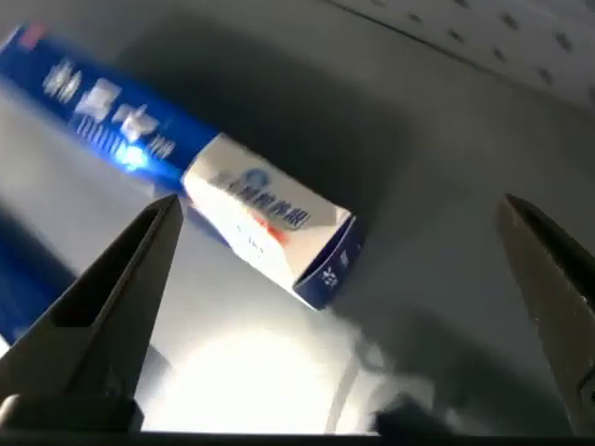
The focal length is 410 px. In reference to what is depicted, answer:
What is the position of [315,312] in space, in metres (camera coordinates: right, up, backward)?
(0.009, -0.047, -0.214)

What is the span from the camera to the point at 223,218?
18.5cm

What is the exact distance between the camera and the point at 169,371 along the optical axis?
232mm

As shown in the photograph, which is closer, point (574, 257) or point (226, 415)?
point (574, 257)

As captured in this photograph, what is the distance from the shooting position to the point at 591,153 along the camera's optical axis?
0.198 meters

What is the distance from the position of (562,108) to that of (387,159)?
0.091m

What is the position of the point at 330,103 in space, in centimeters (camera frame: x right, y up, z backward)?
(1.9, 7.2, -24.9)

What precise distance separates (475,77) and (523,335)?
13.8cm

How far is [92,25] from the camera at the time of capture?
0.333 meters

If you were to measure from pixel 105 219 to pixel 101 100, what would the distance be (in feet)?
0.264

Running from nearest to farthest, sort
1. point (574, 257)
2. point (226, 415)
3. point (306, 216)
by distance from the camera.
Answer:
point (574, 257) → point (306, 216) → point (226, 415)

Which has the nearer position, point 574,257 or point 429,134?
point 574,257

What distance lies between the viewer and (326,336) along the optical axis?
0.685 ft

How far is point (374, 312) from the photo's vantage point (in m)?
0.205

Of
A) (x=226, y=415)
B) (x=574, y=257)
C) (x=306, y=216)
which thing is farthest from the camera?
(x=226, y=415)

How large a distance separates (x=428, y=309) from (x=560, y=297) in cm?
11.1

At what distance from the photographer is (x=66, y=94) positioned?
239mm

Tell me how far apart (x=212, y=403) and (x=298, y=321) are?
0.064 m

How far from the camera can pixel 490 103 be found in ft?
0.722

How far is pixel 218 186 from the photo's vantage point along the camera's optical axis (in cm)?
17.5

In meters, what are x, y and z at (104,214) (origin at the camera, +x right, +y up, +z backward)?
(-0.129, 0.005, -0.274)

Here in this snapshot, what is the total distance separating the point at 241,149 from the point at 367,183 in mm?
77
